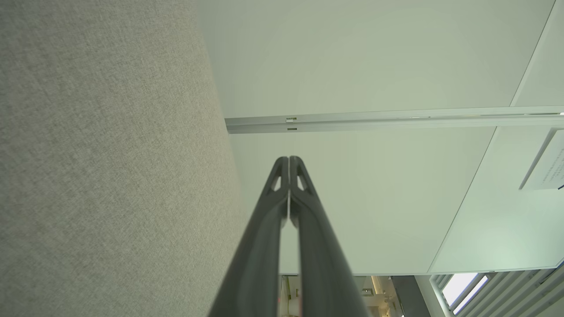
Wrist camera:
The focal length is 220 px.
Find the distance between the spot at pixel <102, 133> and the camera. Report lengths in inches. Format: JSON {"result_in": 5.7}
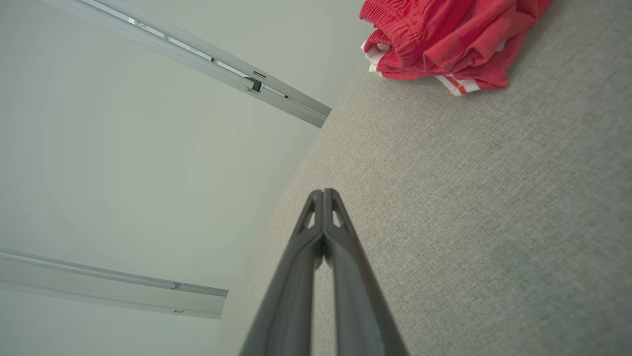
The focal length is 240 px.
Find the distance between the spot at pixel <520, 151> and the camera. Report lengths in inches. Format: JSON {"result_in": 5.5}
